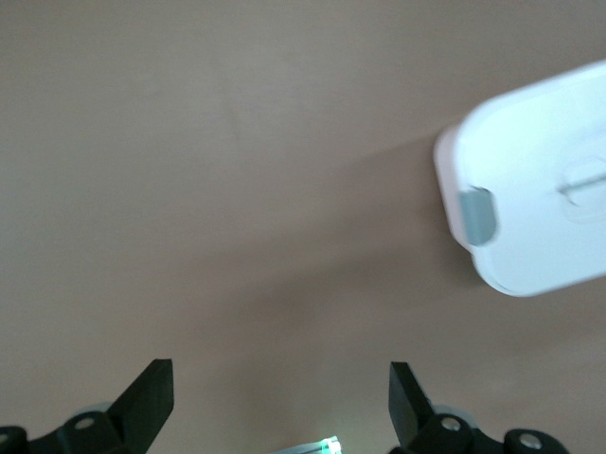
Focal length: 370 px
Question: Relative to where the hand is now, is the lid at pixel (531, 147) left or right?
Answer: right

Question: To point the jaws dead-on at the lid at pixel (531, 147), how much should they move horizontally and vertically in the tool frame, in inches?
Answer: 10.1 to the right, 5.2 up

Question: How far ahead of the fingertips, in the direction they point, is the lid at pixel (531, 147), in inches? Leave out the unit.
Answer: 9.7

